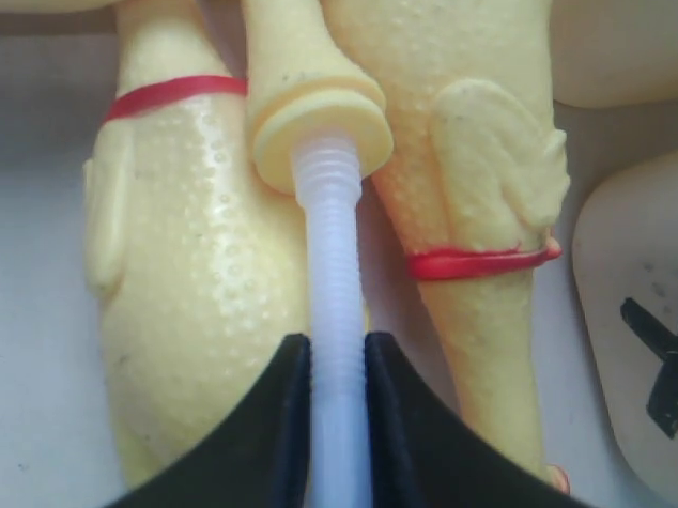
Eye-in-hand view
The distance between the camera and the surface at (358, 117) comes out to 14 cm.
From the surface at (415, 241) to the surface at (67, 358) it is 13 cm.
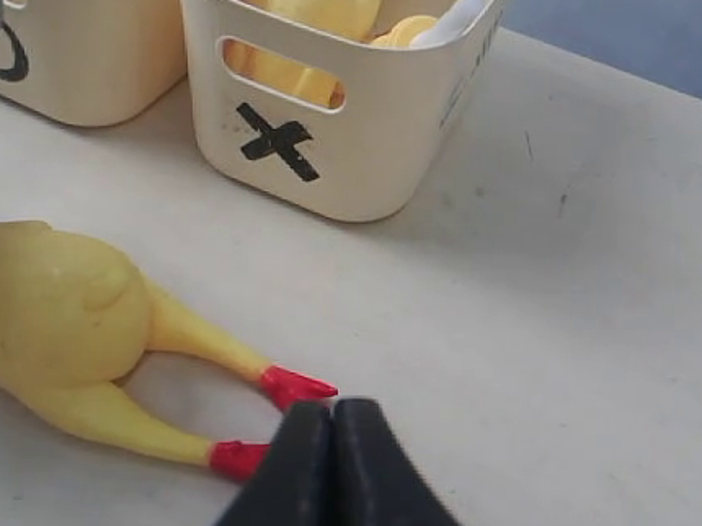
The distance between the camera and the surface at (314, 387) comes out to 43 cm.
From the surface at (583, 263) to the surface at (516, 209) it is 6 cm.
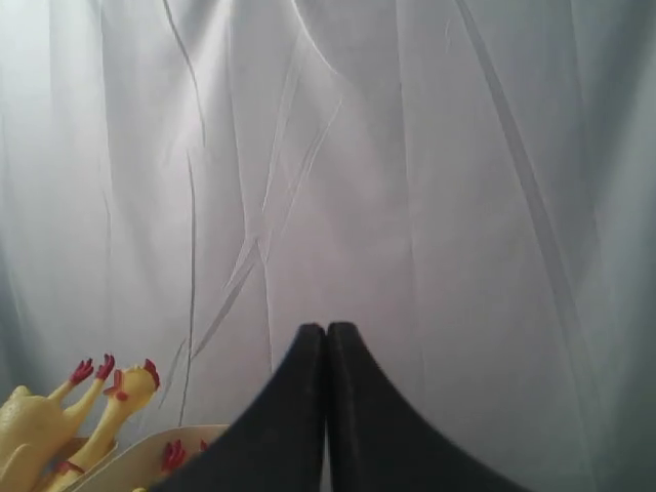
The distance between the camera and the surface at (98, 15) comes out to 91 cm.
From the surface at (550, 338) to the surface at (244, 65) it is 65 cm.
